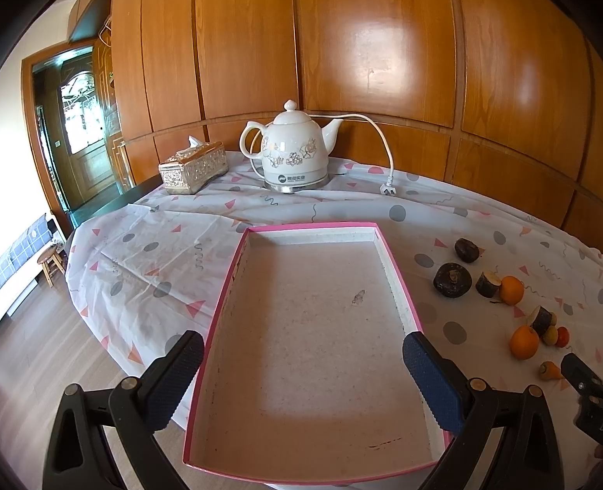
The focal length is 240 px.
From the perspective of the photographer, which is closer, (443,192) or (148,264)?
(148,264)

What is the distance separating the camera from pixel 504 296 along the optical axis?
0.22 meters

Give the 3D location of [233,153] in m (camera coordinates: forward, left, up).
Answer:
(0.703, 0.216, 0.293)

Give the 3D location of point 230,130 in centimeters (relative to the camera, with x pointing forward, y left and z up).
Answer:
(68.5, 22.8, 37.2)

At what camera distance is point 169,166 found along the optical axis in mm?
521

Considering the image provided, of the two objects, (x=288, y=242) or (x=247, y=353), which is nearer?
(x=247, y=353)

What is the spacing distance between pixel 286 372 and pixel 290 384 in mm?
13

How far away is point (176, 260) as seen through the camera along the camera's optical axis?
333 mm

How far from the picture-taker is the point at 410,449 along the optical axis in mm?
117

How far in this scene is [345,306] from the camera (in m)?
0.24

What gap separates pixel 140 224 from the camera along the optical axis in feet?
1.49

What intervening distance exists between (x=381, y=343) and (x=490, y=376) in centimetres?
12.9

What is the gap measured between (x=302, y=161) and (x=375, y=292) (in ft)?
1.03

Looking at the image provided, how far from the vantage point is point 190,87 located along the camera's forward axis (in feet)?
2.08

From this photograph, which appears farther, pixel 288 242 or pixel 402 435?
pixel 288 242

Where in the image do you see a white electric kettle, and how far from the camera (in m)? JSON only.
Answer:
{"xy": [291, 155], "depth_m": 0.455}

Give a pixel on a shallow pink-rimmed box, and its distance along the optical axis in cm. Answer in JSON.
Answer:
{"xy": [397, 281], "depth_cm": 23.7}

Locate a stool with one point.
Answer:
(49, 259)

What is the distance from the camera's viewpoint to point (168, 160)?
1.753 ft

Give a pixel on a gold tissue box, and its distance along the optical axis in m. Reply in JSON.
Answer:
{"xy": [192, 172], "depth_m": 0.541}

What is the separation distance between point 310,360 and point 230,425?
0.09m
